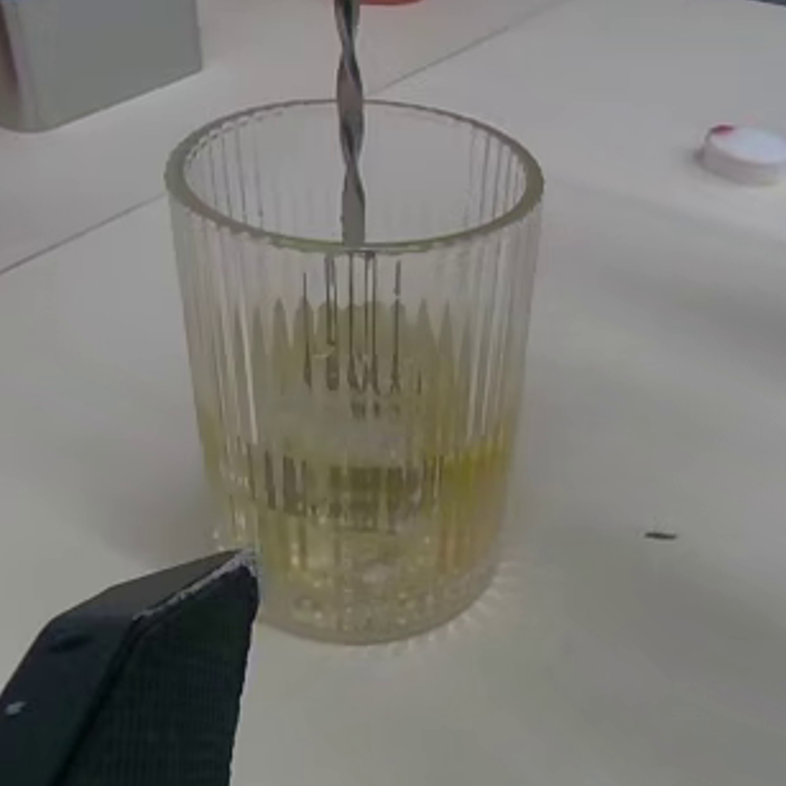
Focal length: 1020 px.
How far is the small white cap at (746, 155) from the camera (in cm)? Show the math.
Real size ≈ 3.6 cm
Edges: (704, 141), (783, 168)
Size in the image = √((783 − 704)² + (168 − 141)²) = 83 px
Depth = focal length × real size / size in the image = 1020 × 3.6 / 83 = 44.2 cm
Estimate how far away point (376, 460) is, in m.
0.191
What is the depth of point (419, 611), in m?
0.221
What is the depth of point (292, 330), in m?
0.171
